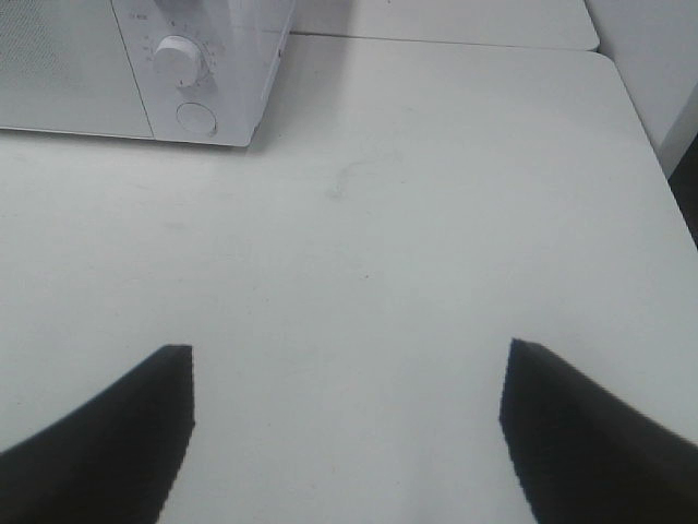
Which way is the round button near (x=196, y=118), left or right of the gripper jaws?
Left.
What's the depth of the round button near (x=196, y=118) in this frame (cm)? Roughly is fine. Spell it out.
Fifty centimetres.
